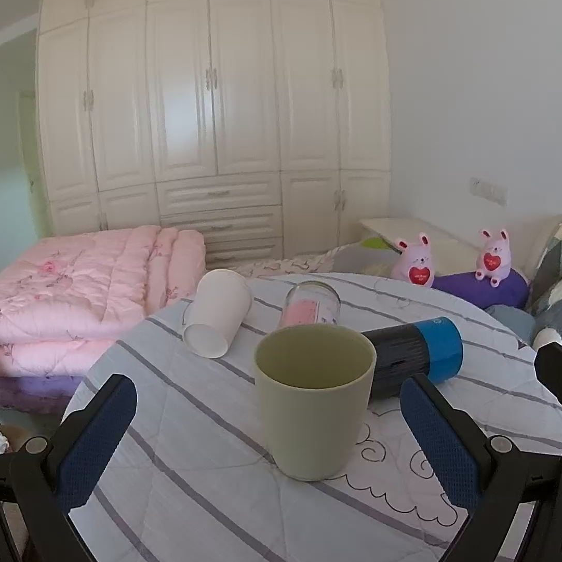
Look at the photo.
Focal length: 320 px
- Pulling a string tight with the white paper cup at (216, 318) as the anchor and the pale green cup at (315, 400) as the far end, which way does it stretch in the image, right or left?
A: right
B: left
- A: right
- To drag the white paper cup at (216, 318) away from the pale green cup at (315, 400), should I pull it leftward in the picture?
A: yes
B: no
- A: yes
